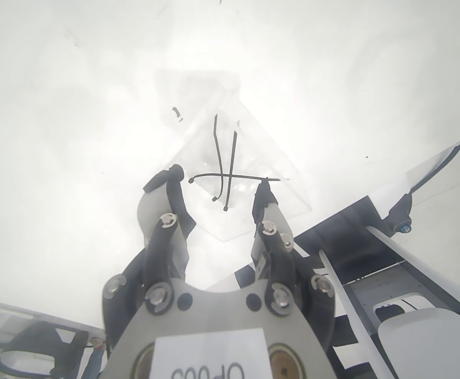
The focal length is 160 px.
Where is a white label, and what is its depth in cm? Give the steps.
Pixel: (235, 354)
Opposite edges: (153, 353), (267, 353)
Span in the image = 267 - 153 = 114 px
True span: about 3.2 cm
Distance = focal length * true span / span in the image = 160 * 3.2 / 114 = 4.5 cm
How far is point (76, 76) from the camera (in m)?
0.123
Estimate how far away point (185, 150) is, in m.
0.155
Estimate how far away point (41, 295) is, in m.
0.282
